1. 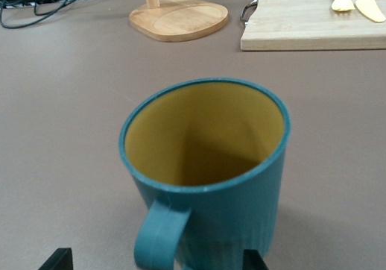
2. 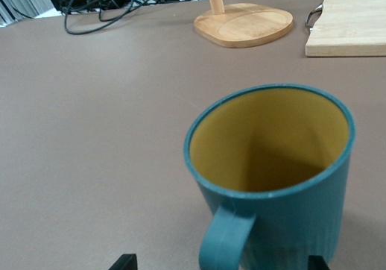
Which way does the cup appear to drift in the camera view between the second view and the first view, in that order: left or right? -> Left.
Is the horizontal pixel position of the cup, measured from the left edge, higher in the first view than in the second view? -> No.
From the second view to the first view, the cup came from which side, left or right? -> Right.
